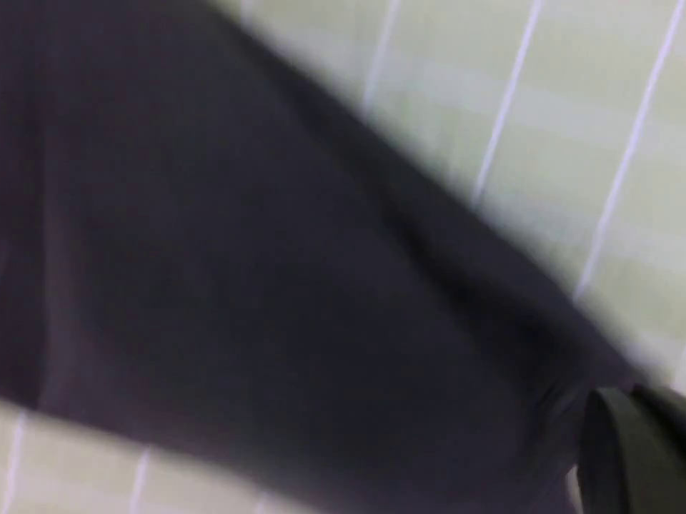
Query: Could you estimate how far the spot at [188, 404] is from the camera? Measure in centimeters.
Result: 23.8 cm
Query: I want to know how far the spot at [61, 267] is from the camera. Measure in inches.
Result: 9.2 in
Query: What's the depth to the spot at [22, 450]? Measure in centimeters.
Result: 25.1 cm
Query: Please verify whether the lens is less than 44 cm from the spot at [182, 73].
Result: yes
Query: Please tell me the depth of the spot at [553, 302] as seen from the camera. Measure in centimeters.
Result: 22.2 cm
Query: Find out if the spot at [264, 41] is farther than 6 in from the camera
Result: yes
